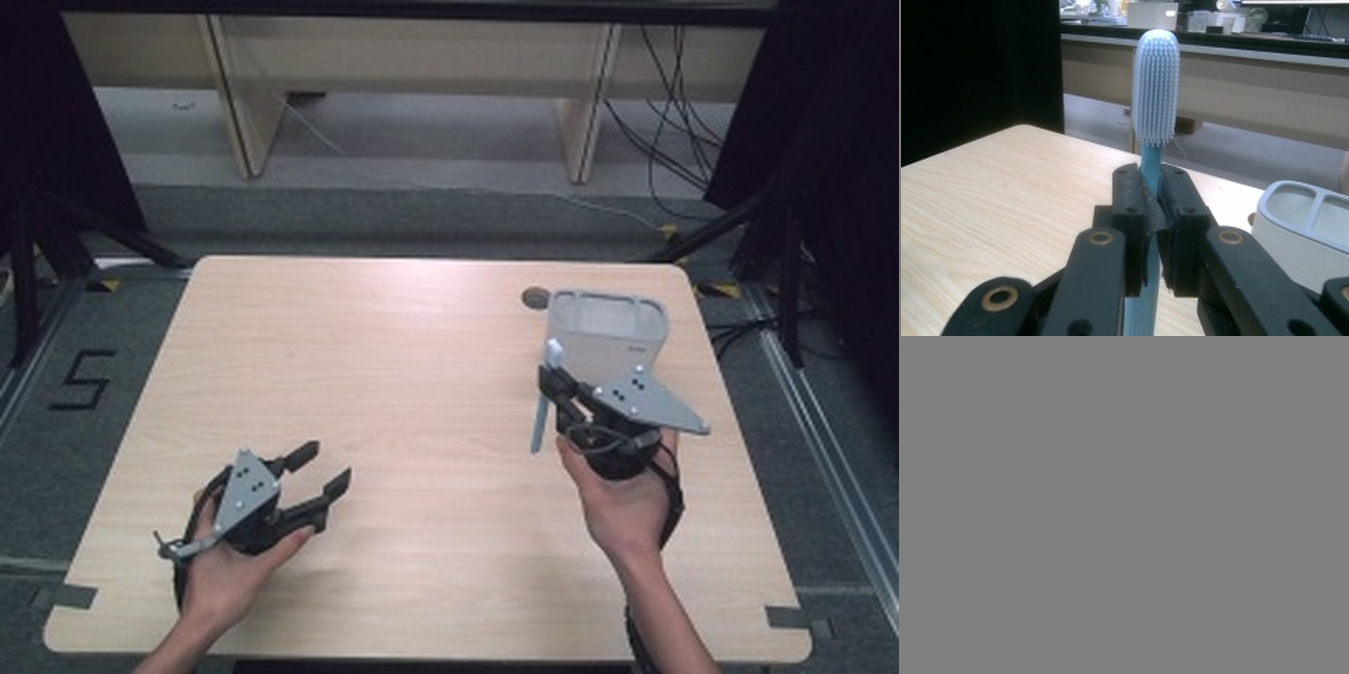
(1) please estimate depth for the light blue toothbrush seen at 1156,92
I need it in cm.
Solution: 8.6 centimetres
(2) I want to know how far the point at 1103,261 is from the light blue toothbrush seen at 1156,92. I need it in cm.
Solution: 4.9 centimetres
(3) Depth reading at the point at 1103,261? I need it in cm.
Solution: 6.2 centimetres
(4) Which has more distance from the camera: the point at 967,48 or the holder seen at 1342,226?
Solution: the point at 967,48
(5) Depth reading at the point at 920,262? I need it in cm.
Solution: 32.2 centimetres
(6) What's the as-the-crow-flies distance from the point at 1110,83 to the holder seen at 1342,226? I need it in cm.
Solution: 172.2 centimetres
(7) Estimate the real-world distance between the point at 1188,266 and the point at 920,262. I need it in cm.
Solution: 35.1 centimetres
